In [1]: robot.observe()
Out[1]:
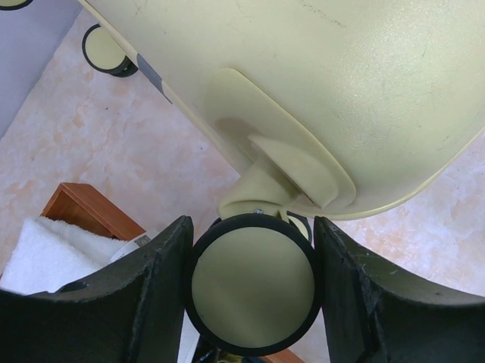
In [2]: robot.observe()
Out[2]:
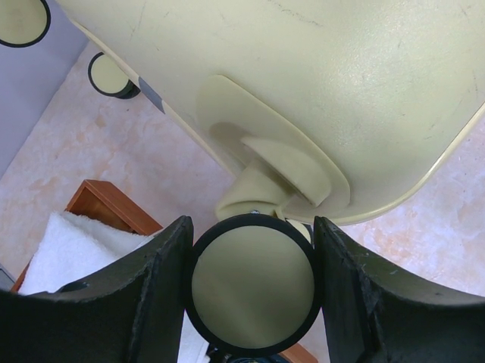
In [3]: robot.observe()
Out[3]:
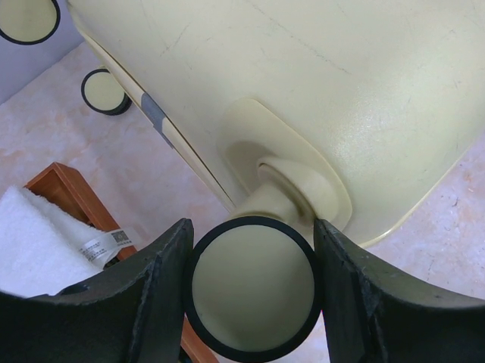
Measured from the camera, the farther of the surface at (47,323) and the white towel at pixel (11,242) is the white towel at pixel (11,242).
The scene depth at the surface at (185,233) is 12.5cm.
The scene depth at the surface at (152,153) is 44.4cm.
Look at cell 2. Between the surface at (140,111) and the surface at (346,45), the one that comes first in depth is the surface at (346,45).
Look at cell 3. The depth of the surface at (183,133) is 20.1cm.
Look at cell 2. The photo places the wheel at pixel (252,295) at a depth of 11.9cm.
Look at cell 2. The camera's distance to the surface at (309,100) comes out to 11.9cm.
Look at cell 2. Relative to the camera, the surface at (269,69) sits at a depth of 12.3cm.
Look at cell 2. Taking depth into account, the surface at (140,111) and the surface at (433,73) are 39.5cm apart.
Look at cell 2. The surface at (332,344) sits 11.2cm from the camera.
